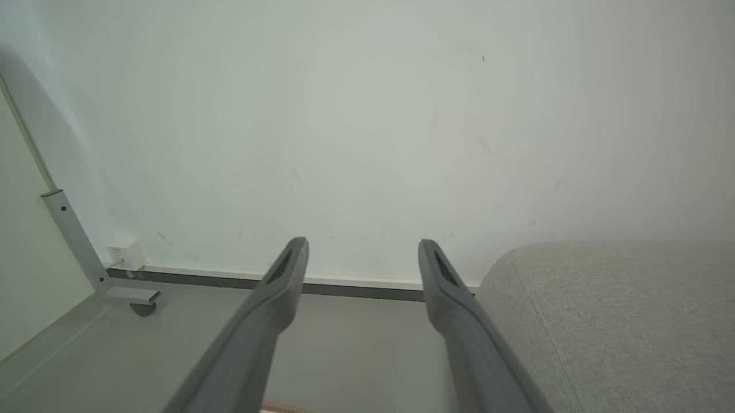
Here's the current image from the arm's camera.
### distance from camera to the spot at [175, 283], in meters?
0.910

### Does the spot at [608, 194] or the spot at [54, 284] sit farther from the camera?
spot at [54, 284]

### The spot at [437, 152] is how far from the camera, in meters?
0.591

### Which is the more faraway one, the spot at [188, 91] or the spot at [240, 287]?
spot at [240, 287]

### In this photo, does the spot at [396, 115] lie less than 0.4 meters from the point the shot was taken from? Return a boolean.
False

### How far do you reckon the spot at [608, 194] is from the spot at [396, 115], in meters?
0.474

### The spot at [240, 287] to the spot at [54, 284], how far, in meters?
0.445

